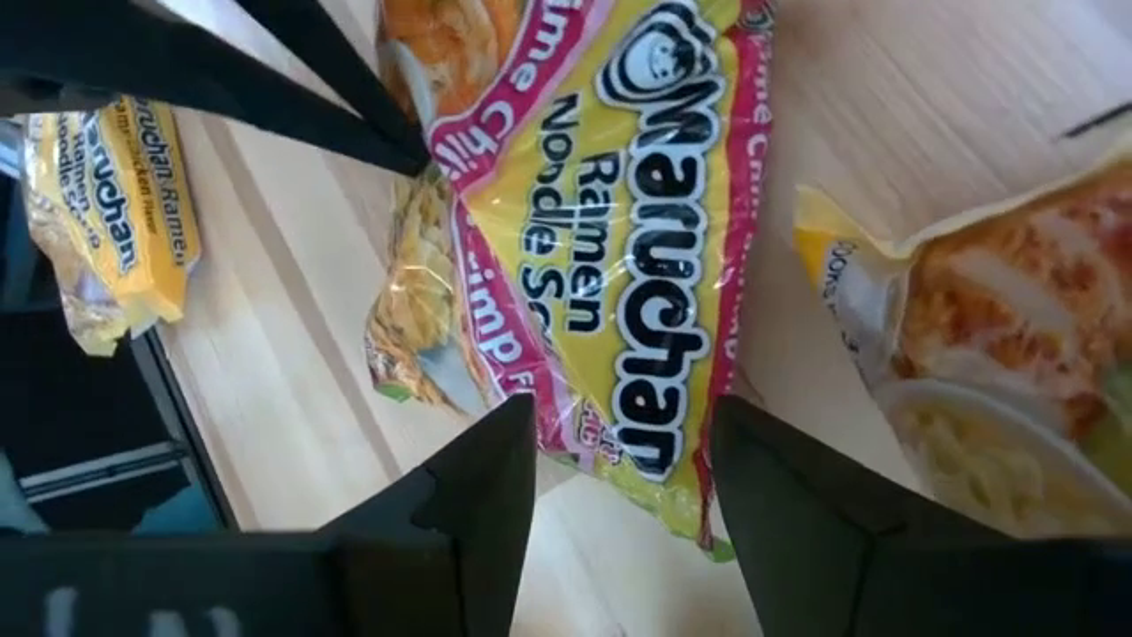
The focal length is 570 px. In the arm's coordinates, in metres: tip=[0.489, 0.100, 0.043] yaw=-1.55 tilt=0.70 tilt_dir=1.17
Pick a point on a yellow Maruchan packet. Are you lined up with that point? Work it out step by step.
Yellow Maruchan packet: pixel (103, 170)
Spot straight below the gripper: (645, 414)
Gap right in the picture ≈ -0.277 m
Gap up in the picture ≈ 0.074 m
Picture right, in the arm's axes = (cos(yaw), sin(yaw)) = (cos(-1.55), sin(-1.55)) = (0.021, -1.000)
Picture up, in the arm's axes = (-sin(yaw), cos(yaw)) = (1.000, 0.021)
Move = gap right · picture right + gap up · picture up = -0.277 · (0.021, -1.000) + 0.074 · (1.000, 0.021) = (0.068, 0.279) m
Target = tip + move = (0.489, 0.100) + (0.068, 0.279) = (0.557, 0.379) m
Distance to move = √(0.068² + 0.279²) = 0.287 m
Lined up (within 0.02 m)? 0.287 ≥ 0.02, so no
